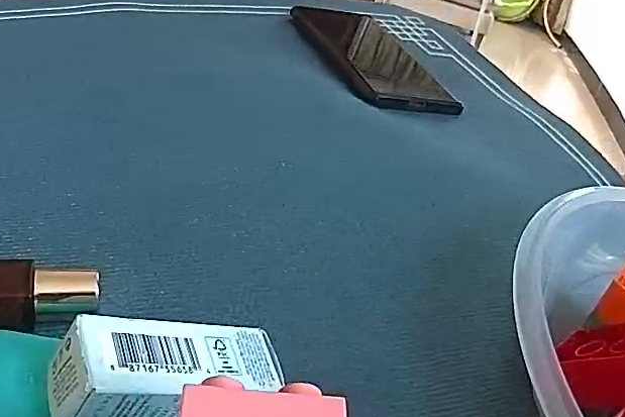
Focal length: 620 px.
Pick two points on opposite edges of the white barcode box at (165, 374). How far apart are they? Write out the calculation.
Physical span ≈ 6.9 cm
Edges: (48, 374), (283, 374)
Span in the image = 283 − 48 = 235 px
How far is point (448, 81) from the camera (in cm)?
43.2
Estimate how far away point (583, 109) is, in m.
2.738
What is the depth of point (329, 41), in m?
0.419
